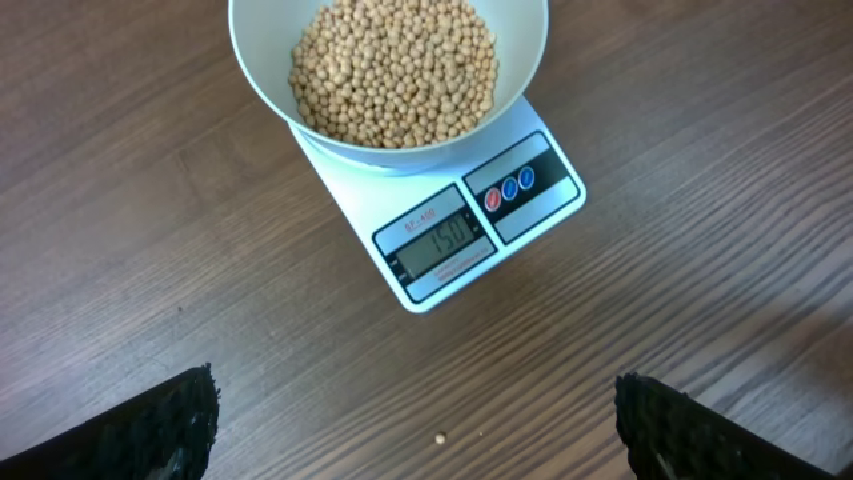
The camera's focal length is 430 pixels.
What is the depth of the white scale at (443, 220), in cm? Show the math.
Physical size ≈ 15.0 cm
Edges: (352, 225), (533, 110)
Size in the image = sqrt((533 - 352)^2 + (225 - 110)^2) = 214 px
Depth = focal length * physical size / size in the image = 430 * 15.0 / 214 = 30.1 cm
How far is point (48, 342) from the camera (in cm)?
28.4
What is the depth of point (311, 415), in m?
0.28
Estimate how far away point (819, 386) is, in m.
0.31
